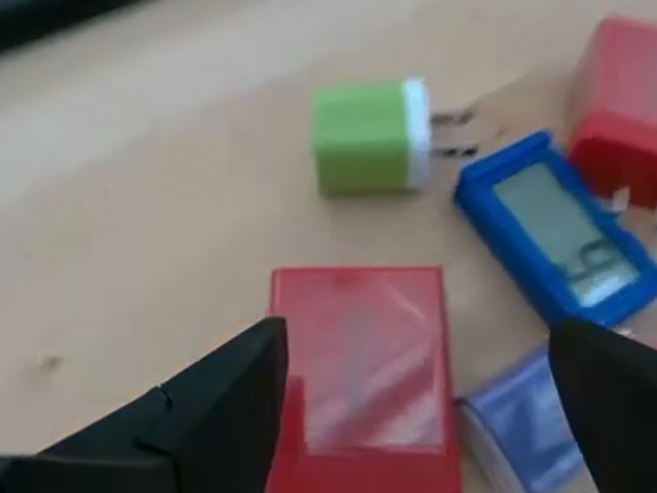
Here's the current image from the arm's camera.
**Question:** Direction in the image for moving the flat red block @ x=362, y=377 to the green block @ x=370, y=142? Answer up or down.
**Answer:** Up

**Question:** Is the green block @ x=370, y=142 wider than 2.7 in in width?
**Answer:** No

